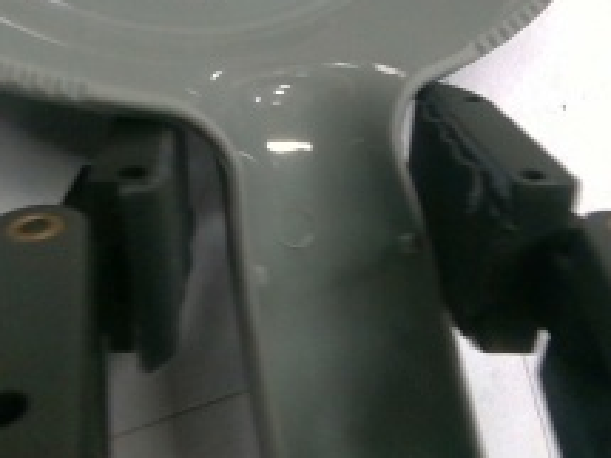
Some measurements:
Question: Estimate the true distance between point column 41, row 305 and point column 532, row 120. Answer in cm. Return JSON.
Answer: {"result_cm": 11.7}

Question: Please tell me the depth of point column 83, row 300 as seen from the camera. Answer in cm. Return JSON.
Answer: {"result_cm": 6.4}

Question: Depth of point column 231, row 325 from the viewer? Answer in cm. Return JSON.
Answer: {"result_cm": 11.5}

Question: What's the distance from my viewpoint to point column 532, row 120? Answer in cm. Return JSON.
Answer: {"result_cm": 14.2}

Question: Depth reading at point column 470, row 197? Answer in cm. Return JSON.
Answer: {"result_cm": 8.5}

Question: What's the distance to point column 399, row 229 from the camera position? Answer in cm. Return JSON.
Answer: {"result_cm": 9.6}

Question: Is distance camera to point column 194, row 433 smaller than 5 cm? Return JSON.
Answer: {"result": false}

